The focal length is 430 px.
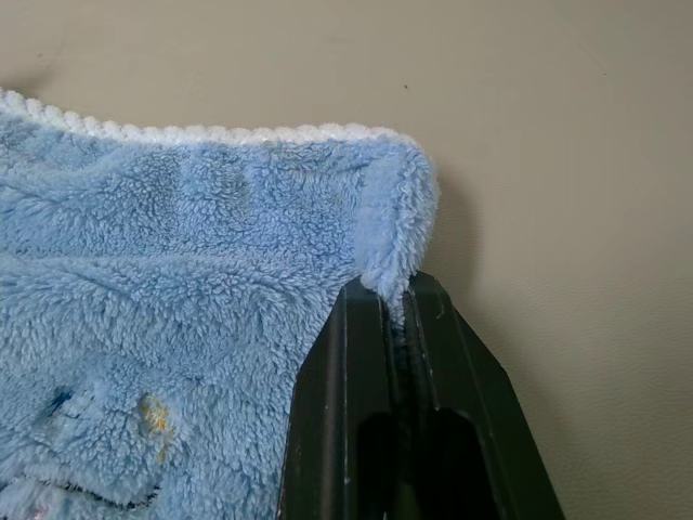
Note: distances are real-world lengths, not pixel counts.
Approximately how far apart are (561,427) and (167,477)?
0.256 feet

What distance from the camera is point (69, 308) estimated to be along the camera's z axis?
86mm

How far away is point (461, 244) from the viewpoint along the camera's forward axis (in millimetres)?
110

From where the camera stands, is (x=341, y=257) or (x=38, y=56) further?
(x=38, y=56)

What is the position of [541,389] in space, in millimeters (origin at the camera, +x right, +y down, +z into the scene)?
(43, 28, 91)

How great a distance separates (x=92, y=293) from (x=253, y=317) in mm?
34

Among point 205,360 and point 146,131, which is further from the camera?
point 146,131

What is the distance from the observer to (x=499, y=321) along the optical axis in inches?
3.92

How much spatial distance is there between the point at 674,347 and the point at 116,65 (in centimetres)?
19.3

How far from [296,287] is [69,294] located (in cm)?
4.7

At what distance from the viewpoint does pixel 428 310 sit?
2.87 inches

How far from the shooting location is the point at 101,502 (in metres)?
0.076

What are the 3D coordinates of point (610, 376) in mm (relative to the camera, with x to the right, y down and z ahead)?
(59, 25, 92)

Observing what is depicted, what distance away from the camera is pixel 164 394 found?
84mm

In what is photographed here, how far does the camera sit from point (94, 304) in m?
0.088

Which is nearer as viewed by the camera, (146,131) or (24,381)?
(24,381)

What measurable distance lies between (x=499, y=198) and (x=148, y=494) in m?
0.106

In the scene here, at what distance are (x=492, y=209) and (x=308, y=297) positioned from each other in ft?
0.189

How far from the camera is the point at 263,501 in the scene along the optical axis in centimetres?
7.3

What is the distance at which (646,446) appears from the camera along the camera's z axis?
85 millimetres

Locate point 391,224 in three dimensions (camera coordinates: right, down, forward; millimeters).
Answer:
(10, -7, 88)
